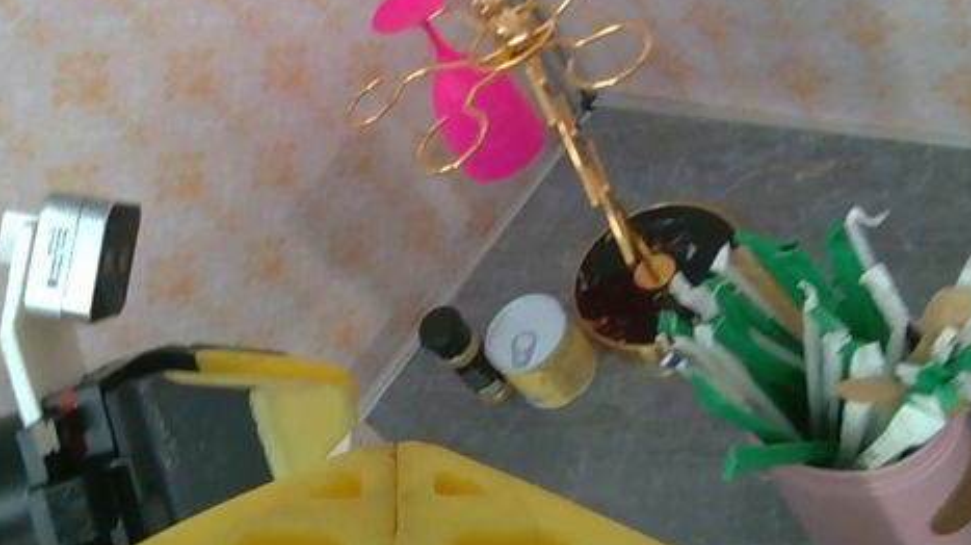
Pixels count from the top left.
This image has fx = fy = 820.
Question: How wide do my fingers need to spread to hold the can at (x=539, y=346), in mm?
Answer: Around 94mm, I'd say.

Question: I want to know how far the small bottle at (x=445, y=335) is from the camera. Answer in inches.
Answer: It's about 26.4in away.

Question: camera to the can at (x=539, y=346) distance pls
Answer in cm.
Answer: Its depth is about 66.3cm.

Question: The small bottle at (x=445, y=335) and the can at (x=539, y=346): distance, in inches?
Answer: approx 3.0in

